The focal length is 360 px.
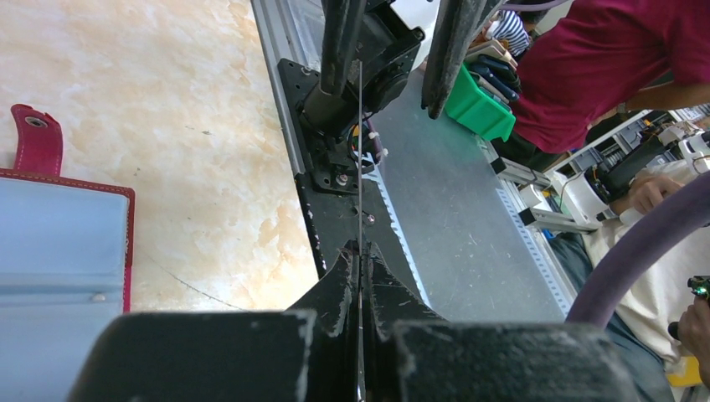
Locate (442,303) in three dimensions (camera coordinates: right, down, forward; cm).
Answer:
(9.2, 11.5, 40.6)

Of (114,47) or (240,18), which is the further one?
(240,18)

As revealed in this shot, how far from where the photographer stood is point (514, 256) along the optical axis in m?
0.599

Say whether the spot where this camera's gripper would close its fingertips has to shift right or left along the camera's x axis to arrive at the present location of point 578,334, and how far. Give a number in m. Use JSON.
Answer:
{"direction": "right", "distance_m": 0.020}

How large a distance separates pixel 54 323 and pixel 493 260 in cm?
50.8

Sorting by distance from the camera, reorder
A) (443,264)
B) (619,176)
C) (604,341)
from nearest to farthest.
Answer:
(604,341) → (443,264) → (619,176)

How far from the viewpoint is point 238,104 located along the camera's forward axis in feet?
1.224

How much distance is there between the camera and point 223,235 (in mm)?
280

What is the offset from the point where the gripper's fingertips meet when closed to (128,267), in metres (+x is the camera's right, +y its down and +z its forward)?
(-0.144, 0.022, 0.072)

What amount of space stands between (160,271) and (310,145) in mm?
205

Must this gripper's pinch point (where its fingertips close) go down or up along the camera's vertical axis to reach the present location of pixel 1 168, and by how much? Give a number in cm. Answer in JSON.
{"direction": "up", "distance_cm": 3.7}

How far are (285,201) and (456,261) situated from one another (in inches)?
9.81

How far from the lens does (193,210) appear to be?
0.275 m

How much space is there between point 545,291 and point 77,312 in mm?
625

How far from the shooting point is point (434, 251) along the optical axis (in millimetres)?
452

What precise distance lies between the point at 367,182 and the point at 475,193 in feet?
0.927

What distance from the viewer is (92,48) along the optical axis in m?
0.295

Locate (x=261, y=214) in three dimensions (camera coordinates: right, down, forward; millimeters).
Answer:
(-87, 12, 315)

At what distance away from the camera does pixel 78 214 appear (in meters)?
0.212

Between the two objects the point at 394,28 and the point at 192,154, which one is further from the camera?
the point at 394,28

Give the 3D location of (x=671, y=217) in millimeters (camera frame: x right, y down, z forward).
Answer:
(138, 7, 160)

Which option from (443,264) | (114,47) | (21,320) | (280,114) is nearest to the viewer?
(21,320)

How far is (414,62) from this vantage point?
0.361 m

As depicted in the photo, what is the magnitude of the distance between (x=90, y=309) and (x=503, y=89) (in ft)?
2.496

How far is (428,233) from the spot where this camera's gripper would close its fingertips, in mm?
328

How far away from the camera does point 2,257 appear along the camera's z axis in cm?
18.2

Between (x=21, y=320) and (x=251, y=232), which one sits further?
(x=251, y=232)
